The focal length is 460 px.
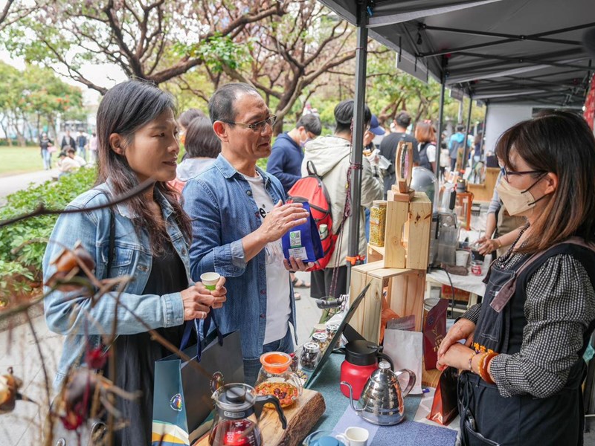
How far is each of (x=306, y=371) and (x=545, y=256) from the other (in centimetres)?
118

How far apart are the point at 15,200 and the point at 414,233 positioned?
18.4ft

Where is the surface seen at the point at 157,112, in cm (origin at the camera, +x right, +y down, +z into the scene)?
(-47, -37, 155)

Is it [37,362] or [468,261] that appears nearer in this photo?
[37,362]

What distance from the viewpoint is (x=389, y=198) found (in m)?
2.44

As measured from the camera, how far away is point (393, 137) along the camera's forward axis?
6258 millimetres

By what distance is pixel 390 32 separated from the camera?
3625 millimetres

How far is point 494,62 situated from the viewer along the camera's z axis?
5.66 meters

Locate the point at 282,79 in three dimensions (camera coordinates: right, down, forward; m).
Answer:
(-0.49, -4.85, 15.60)

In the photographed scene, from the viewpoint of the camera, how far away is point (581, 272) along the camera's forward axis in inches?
52.0

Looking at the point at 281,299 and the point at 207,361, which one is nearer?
the point at 207,361

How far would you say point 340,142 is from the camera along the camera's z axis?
12.5 ft

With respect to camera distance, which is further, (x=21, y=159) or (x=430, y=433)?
(x=21, y=159)

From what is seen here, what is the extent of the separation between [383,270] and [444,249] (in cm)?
136

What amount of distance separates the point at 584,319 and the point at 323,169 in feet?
8.51

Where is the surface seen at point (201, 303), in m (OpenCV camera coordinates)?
(-0.30, 0.26, 1.46)

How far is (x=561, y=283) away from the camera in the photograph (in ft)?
4.28

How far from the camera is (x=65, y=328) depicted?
1.36 metres

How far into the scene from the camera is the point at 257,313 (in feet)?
6.69

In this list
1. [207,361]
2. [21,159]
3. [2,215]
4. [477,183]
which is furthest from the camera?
[21,159]

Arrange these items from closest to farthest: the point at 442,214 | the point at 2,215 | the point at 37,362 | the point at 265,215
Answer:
1. the point at 37,362
2. the point at 265,215
3. the point at 442,214
4. the point at 2,215

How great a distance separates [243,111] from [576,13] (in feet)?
11.2

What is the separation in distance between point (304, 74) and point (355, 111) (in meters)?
7.85
